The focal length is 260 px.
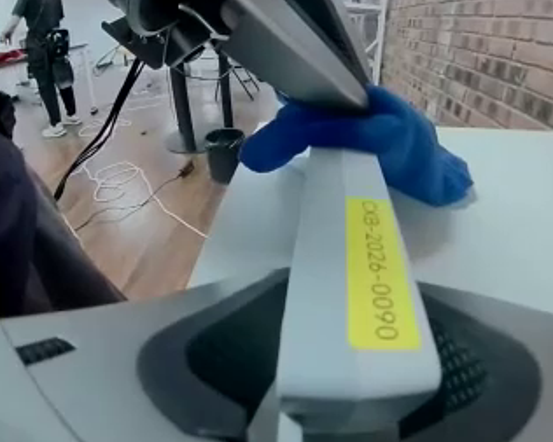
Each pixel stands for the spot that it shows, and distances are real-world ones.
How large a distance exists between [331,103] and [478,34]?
867mm

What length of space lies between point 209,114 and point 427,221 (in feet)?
8.351

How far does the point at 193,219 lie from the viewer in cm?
131.6

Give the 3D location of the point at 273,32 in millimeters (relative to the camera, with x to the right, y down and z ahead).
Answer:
(-4, -72, 87)

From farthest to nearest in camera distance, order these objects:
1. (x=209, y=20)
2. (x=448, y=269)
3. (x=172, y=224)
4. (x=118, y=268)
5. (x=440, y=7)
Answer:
(x=172, y=224)
(x=118, y=268)
(x=440, y=7)
(x=448, y=269)
(x=209, y=20)

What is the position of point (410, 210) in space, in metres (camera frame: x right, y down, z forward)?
(0.089, -0.004, 0.166)

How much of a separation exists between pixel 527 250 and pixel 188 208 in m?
1.386

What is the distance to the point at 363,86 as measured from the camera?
0.364 feet

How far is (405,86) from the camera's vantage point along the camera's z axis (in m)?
1.198

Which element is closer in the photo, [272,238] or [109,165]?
[272,238]

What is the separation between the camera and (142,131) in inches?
83.73

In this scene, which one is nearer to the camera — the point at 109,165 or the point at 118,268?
the point at 118,268

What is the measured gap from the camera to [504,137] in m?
0.237

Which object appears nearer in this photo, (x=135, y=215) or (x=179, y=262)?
(x=179, y=262)

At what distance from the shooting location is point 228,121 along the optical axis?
2.070 meters

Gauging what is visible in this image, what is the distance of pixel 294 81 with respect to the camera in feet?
0.353

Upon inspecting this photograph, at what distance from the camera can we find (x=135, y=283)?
1048 millimetres

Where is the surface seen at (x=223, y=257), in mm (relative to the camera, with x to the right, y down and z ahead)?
(-29, 20, 150)

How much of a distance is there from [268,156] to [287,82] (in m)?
0.047

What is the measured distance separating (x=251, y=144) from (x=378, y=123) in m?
0.076

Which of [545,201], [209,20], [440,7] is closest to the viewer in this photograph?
[209,20]

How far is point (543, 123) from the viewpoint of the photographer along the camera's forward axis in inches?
14.76

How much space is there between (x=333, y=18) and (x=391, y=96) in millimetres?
58
